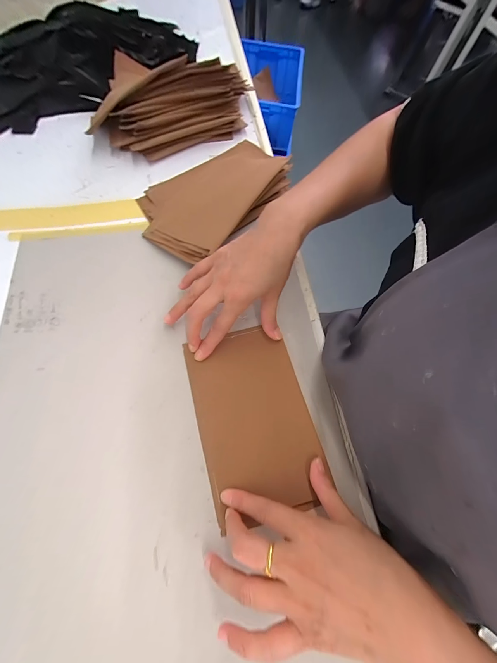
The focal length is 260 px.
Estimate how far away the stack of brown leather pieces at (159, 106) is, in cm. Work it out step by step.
Edge pixels: (93, 115), (244, 124)
True size ≈ 24.0 cm
Size in the image = √((244 - 93)² + (124 - 115)²) = 151 px
Depth = focal length · true size / size in the image = 260 · 24.0 / 151 = 41.3 cm
